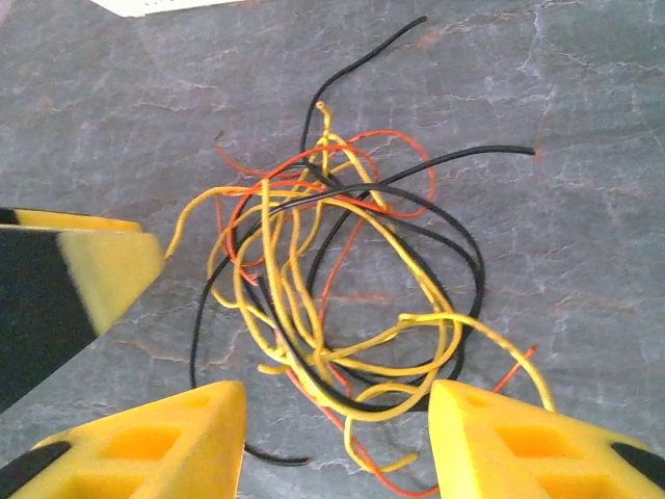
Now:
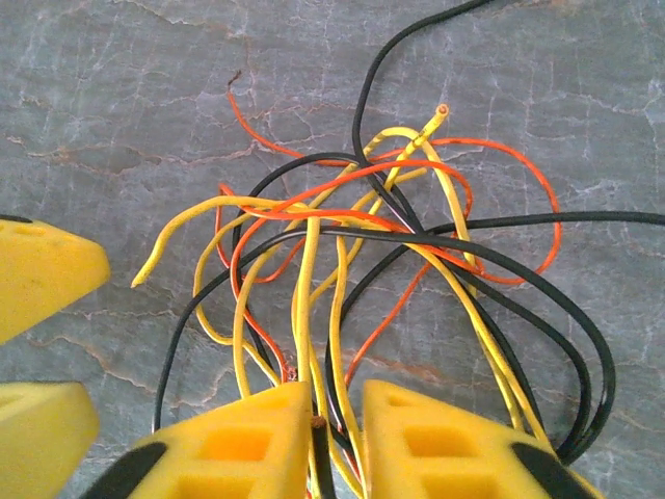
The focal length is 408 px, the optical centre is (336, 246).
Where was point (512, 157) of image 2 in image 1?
[407, 141]
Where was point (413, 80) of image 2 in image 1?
[338, 110]
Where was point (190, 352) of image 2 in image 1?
[212, 327]
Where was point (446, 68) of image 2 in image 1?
[359, 98]
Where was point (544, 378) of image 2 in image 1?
[455, 279]
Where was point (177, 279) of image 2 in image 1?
[197, 278]
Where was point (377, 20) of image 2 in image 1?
[310, 79]
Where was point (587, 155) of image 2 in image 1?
[456, 131]
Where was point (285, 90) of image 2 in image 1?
[256, 136]
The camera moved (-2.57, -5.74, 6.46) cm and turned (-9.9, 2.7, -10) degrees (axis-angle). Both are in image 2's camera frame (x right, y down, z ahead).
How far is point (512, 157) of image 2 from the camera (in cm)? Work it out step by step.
In image 1: (407, 141)
Lens distortion: small
Corrected for the turn = (407, 141) rotated by (9.9, -2.7, 10) degrees = (415, 77)
Disparity in x = 415 − 512 = -97 px
Pixels from centre = 415 − 336 = 79 px
Depth = (focal length × move right − pixels from centre × move ahead) / disparity = (408 × (-2.57) − 79 × 6.46) / (-97) = (-1048.56 − 510.34) / (-97) = -1558.9 / (-97) = 16.1 cm
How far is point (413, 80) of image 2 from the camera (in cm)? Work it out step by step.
In image 1: (338, 110)
Lens distortion: small
Corrected for the turn = (338, 110) rotated by (9.9, -2.7, 10) degrees = (350, 27)
Disparity in x = 350 − 413 = -63 px
Pixels from centre = 350 − 336 = 14 px
Depth = (focal length × move right − pixels from centre × move ahead) / disparity = (408 × (-2.57) − 14 × 6.46) / (-63) = (-1048.56 − 90.44) / (-63) = -1139 / (-63) = 18.1 cm
